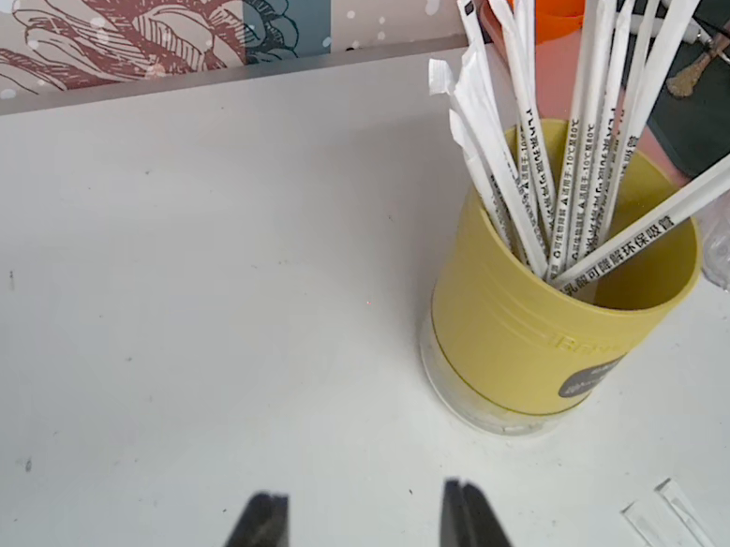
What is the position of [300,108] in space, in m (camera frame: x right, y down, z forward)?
(-0.057, -0.138, 0.542)

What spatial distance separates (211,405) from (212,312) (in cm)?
5.9

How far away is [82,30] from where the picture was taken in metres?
0.51

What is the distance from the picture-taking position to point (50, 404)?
0.39 meters

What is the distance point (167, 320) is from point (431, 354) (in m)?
0.17

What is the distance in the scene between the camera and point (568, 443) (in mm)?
421

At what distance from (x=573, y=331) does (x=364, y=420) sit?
0.16 metres

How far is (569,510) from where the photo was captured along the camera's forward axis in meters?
0.40

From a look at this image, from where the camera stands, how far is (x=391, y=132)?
0.54 metres

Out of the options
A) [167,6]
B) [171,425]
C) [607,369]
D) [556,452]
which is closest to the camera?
[607,369]

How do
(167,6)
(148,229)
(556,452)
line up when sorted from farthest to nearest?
(167,6) > (148,229) > (556,452)

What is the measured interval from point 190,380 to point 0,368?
0.11m

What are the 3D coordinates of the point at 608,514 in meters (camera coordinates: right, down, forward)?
(0.144, 0.130, 0.403)

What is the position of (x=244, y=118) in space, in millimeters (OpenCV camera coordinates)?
(-103, -125, 525)

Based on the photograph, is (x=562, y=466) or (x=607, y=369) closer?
(x=607, y=369)

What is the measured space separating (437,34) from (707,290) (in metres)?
0.35

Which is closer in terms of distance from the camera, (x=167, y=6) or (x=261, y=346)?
(x=261, y=346)

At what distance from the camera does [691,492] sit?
417mm

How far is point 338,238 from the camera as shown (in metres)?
0.48

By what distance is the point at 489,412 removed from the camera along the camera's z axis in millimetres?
388

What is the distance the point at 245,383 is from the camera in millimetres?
411

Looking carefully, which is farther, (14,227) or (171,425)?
(14,227)

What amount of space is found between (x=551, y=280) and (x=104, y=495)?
0.886ft
